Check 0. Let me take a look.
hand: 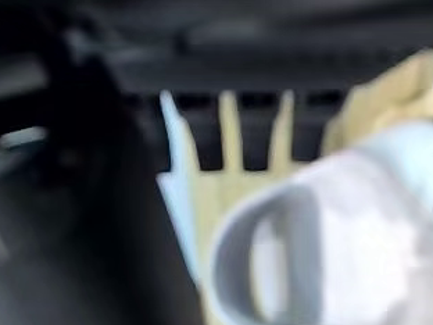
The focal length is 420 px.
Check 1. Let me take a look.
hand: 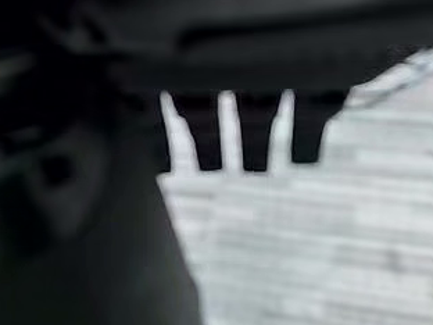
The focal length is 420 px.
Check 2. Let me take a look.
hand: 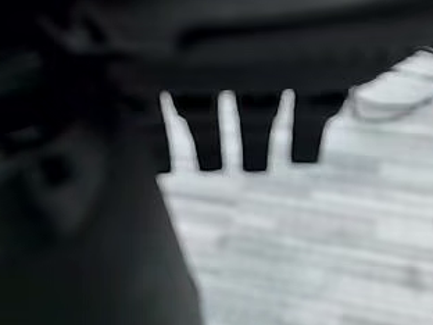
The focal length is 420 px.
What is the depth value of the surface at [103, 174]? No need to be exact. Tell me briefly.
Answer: About 3 inches from the camera.
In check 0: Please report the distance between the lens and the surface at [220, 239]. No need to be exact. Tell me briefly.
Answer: Roughly 9 inches.
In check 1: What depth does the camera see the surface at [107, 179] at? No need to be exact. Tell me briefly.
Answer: The depth is 3 inches.
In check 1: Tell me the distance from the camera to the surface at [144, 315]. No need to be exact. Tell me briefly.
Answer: I'd estimate 3 inches.
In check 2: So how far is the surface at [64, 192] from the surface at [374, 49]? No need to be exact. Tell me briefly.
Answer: Straight line: 2 inches.
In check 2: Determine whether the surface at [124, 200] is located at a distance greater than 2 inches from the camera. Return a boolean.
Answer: true
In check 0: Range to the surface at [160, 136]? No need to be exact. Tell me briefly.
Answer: 5 inches or so.
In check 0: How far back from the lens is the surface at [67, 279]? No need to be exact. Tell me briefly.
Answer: Looks like 2 inches.
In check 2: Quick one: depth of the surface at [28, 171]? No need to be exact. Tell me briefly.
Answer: Looks like 3 inches.
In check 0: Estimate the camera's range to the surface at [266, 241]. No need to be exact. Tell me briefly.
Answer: Its depth is about 9 inches.
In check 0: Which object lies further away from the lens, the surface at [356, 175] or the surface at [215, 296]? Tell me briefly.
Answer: The surface at [215, 296] is further away.
